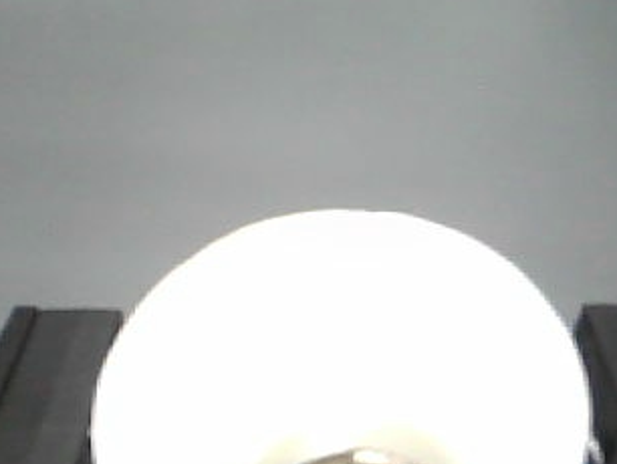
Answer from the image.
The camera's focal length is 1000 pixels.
the spot at [607, 166] vs the spot at [325, 239] closest: The spot at [325, 239].
range to the spot at [21, 101]: 1.88 metres.
the spot at [607, 166] → the spot at [369, 428] length: 1.78 metres.
range to the spot at [164, 208]: 1.68 metres.
which farther the spot at [369, 428] vs the spot at [297, 45]: The spot at [297, 45].
distance from camera to the spot at [49, 319]: 0.11 metres.
Euclidean distance the spot at [297, 45] to the spot at [325, 239]: 1.96 metres.
straight-line distance the spot at [164, 208] to the spot at [49, 319]: 1.59 metres.
